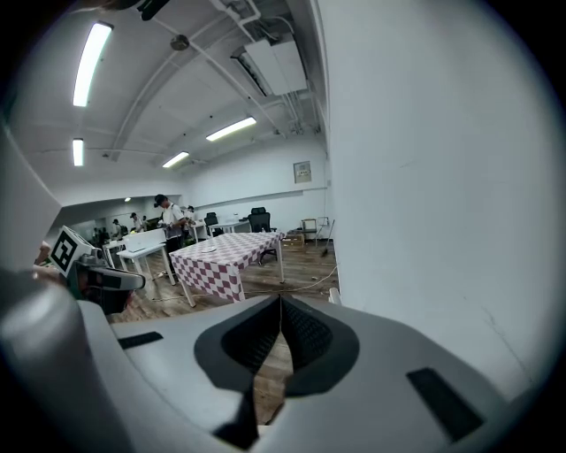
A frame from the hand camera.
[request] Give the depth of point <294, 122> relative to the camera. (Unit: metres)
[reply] 2.656
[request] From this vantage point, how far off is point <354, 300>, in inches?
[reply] 30.0
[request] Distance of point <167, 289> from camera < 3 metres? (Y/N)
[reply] Y.
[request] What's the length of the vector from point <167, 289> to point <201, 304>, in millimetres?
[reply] 908
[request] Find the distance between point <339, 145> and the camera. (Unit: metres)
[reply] 1.083
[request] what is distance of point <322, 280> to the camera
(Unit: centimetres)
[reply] 178.6
